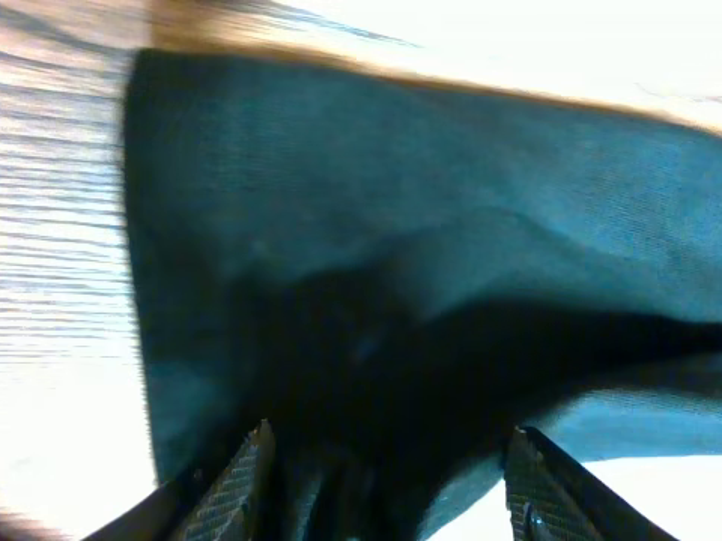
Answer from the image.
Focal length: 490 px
Looking through the camera, point 536,215 is about 12 centimetres away.
The estimated depth of point 30,134 from the camera is 11 centimetres.
Point 100,423 lies at roughly 17 centimetres from the camera.
Point 100,423 and point 394,114 are 15 centimetres apart.
The photo places point 94,111 at a depth of 10 centimetres.
Point 479,110 is at a depth of 11 centimetres.
Between point 394,114 and point 372,423, the more distant from the lens is point 372,423.
The actual distance between point 536,215 and point 372,423 is close to 9 centimetres.
